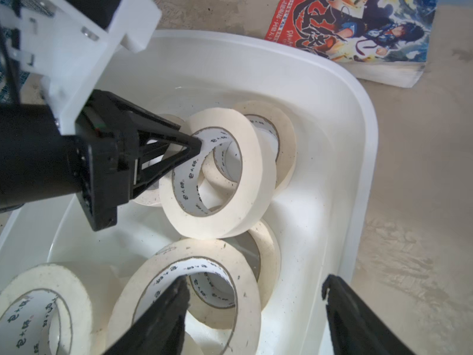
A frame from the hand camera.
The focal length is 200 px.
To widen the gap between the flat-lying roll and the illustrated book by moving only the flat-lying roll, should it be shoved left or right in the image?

left

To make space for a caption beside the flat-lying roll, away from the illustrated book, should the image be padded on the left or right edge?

left

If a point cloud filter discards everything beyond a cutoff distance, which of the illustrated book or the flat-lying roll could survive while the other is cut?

the flat-lying roll

